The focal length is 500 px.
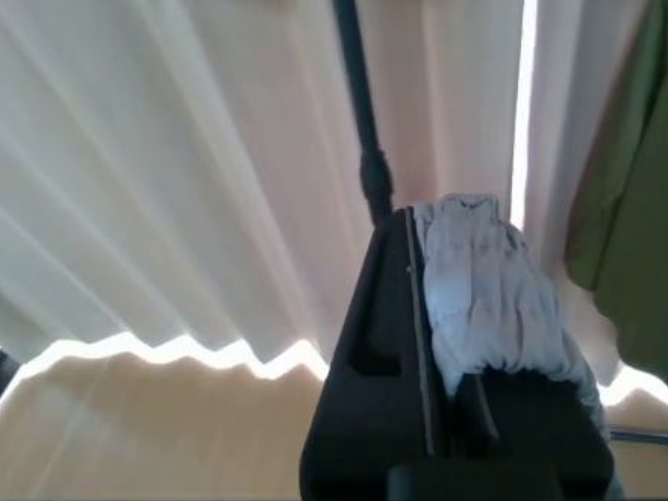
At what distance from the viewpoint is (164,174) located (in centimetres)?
87.4

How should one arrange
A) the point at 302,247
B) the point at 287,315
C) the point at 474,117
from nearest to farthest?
the point at 474,117, the point at 302,247, the point at 287,315

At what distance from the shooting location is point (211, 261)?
1.057 meters

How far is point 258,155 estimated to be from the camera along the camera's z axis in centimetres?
76.3

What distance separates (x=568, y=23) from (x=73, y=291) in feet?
4.071

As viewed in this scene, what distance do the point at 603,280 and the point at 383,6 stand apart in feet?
1.650

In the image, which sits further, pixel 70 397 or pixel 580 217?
pixel 70 397

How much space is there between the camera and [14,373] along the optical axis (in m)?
1.599

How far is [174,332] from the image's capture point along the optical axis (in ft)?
4.512

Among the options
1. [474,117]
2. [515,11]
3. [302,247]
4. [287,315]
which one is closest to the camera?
[515,11]

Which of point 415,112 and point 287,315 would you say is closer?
point 415,112

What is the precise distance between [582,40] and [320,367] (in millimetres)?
1065

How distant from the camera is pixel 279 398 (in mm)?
1336

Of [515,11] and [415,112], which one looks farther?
[415,112]

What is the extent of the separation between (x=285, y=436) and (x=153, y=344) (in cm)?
47.1

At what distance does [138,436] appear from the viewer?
4.488 feet

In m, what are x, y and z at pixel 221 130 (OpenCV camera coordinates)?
(-0.165, -0.178, 0.758)

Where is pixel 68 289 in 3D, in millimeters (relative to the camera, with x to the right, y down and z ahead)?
(-647, 97, 1282)

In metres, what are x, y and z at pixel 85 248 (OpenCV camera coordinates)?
(-0.526, -0.003, 1.110)

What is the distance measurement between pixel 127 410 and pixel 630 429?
1.282 meters

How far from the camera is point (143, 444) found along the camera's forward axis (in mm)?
1349

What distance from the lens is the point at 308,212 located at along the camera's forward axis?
874 mm

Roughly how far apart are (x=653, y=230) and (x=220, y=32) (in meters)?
0.578
